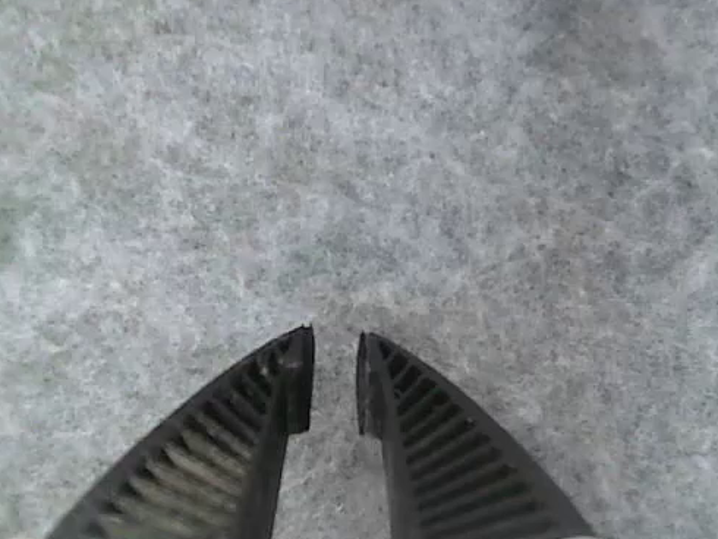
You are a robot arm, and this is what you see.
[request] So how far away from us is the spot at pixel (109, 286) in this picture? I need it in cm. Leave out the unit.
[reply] 13.7
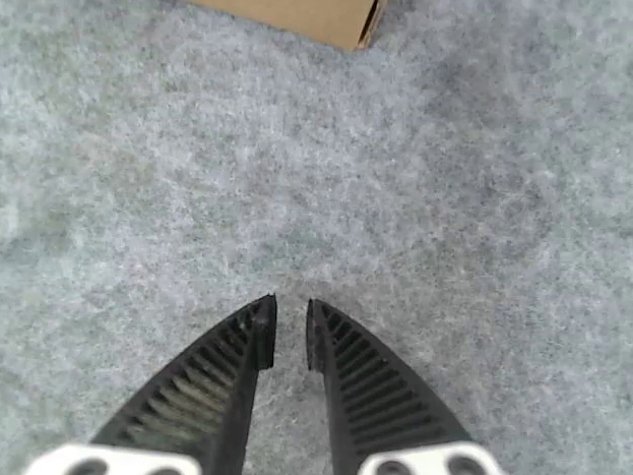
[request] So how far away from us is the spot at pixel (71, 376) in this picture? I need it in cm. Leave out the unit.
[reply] 13.2
